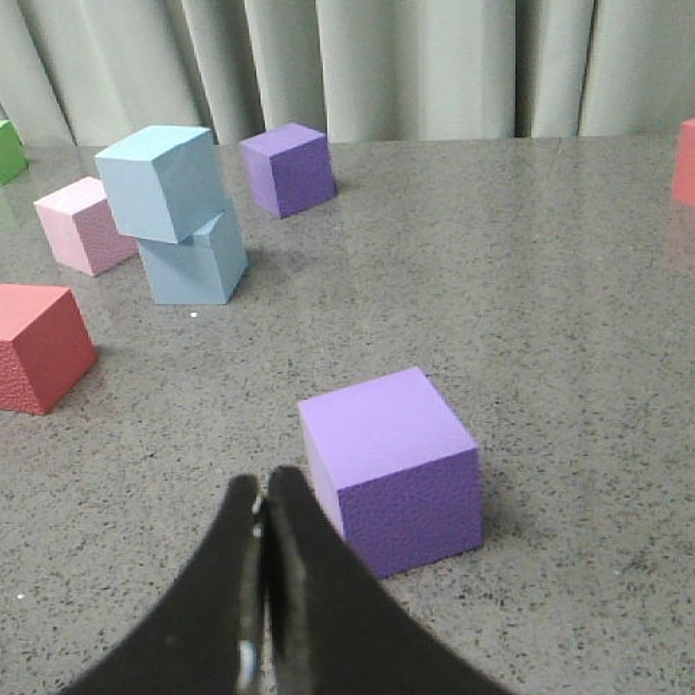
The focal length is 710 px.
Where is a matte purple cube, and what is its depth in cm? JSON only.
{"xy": [396, 474], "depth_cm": 28.7}
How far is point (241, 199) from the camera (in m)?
0.701
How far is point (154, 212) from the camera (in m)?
0.494
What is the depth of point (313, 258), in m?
0.574
